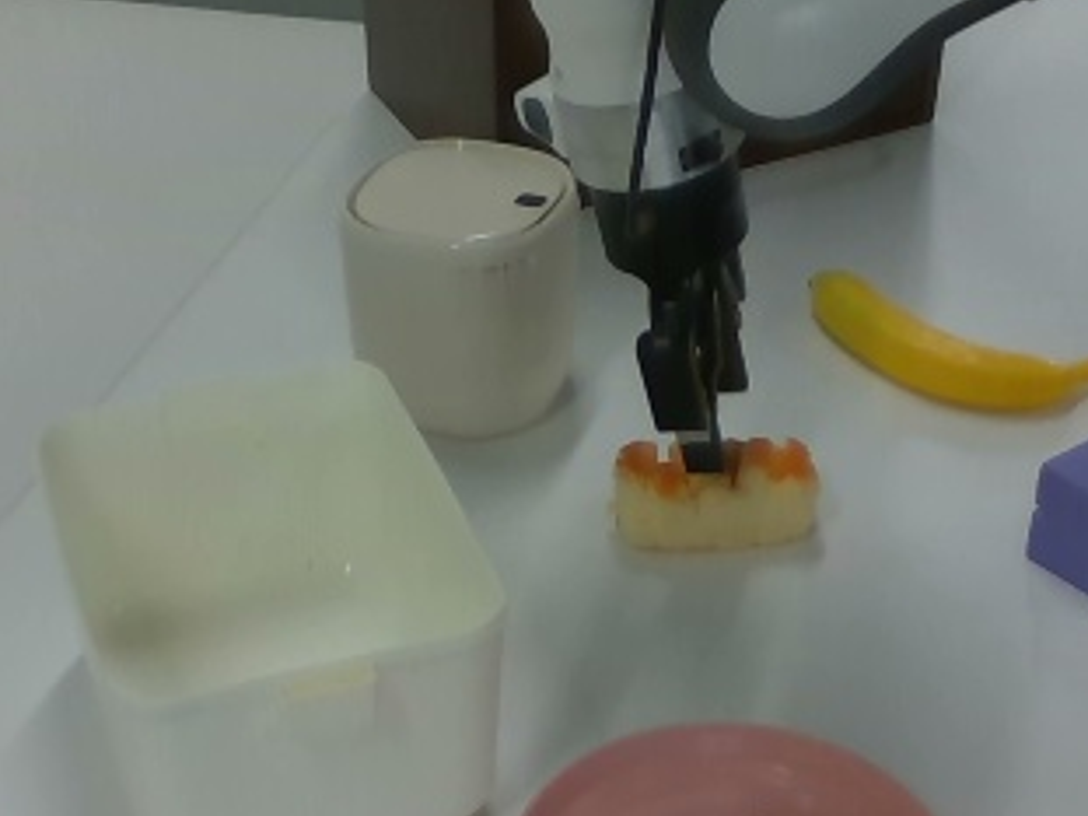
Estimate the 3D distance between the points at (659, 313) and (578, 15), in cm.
16.7
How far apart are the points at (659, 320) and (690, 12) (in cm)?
21.2
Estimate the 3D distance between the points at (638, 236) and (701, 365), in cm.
8.2
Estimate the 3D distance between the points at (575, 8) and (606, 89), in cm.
4.3
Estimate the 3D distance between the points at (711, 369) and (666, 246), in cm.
7.6
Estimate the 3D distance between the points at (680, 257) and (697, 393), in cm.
6.9
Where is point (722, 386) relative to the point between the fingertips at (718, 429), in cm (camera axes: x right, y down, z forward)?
0.6, -2.4, 2.5
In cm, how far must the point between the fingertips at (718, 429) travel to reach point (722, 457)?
4.3
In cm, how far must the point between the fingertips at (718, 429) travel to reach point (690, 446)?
5.3
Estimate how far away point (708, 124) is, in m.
1.02
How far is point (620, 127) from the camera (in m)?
1.02
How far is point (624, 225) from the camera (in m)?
1.06
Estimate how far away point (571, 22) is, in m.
0.99
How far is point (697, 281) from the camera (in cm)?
108.9
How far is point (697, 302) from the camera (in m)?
1.09
